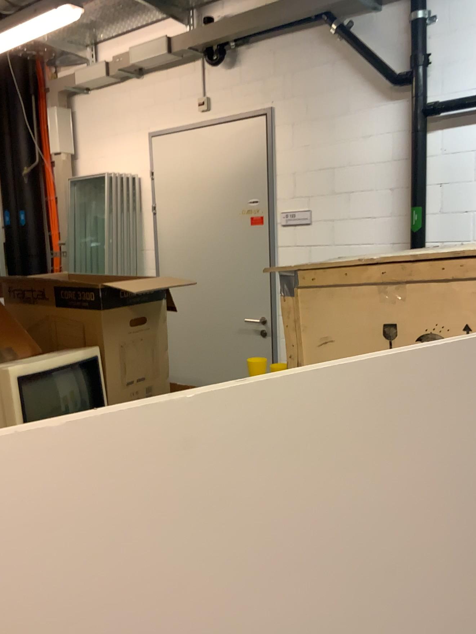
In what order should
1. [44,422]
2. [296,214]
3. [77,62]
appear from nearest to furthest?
[44,422] → [296,214] → [77,62]

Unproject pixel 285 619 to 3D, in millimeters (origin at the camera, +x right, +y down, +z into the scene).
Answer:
(66, 422, 813)

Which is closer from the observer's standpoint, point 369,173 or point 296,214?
point 369,173

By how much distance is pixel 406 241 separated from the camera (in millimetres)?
3116

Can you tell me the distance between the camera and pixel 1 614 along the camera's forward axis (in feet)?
2.01

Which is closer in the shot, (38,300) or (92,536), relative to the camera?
(92,536)

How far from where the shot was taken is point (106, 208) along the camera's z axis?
4.41 meters

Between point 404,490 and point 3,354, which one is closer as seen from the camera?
point 404,490

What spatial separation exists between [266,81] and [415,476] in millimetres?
3124

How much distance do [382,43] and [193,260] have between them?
6.00 feet

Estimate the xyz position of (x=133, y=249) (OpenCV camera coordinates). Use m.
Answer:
(-0.79, -0.51, 4.35)

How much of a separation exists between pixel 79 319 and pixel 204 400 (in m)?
1.39

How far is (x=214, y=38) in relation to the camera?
347 centimetres

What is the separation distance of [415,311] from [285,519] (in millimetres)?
865

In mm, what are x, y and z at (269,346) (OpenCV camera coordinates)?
(193, 185, 3613)

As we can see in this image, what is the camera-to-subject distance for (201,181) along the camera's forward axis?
3991 mm

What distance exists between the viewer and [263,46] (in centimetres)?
353

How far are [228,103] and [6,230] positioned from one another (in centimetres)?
196

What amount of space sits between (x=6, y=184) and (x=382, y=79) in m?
2.88

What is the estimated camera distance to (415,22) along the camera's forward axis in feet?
9.69

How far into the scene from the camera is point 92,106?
4625 mm

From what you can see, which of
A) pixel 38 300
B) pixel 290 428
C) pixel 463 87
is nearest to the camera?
pixel 290 428

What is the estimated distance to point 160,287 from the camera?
86.0 inches
